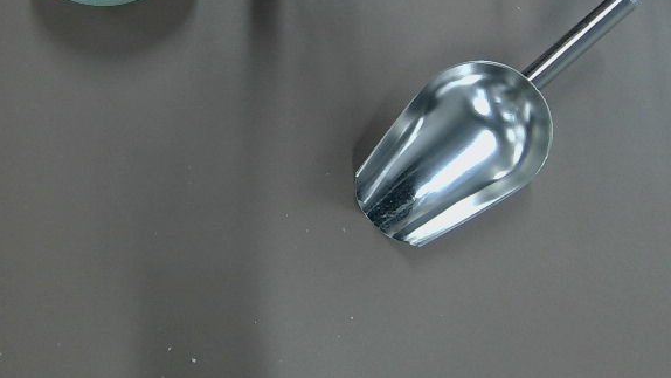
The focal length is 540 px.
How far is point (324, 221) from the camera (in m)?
0.409
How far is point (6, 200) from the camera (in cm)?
41.1
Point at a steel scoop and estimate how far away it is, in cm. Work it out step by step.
Pixel: (461, 148)
Edge pixels: (472, 61), (538, 173)
Apparent span = √((538 − 472)² + (173 − 61)²) = 130 px
Physical span ≈ 9.1 cm
Depth = focal length × physical span / apparent span = 540 × 9.1 / 130 = 37.8 cm
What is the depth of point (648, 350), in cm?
39.2
